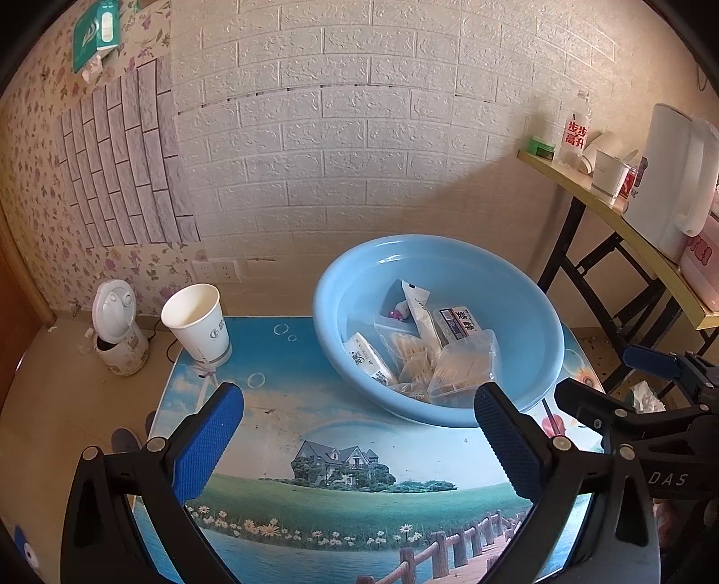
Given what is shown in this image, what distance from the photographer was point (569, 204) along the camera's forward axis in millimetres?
612

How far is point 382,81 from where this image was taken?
455mm

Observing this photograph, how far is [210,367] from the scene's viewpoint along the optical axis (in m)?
0.294

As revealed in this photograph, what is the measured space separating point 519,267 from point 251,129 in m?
0.870

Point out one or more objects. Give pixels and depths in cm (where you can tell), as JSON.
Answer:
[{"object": "small picture-printed table", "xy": [351, 454], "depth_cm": 23.3}, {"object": "little pink toy", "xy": [397, 313], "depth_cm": 35.3}, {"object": "kettle", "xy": [674, 189]}, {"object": "small white appliance", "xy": [119, 328]}, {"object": "light blue basin", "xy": [530, 333], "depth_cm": 26.2}, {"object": "white paper cup", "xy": [198, 324], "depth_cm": 24.7}]

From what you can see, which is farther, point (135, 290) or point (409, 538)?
point (135, 290)

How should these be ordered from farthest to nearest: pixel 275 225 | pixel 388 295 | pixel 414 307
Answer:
pixel 275 225 → pixel 388 295 → pixel 414 307

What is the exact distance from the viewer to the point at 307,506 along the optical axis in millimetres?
192

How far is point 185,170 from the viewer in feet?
1.893

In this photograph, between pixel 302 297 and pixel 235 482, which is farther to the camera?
pixel 302 297

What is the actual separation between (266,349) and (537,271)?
2.857 ft

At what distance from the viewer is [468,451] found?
0.231 meters

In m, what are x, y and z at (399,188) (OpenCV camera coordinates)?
(0.100, -0.289, 0.638)

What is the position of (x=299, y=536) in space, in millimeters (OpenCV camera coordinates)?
(-50, 197, 169)

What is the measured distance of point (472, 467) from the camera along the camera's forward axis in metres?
0.218

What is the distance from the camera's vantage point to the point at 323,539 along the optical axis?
169 millimetres

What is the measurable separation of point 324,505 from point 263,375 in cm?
15.9

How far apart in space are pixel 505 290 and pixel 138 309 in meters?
1.332
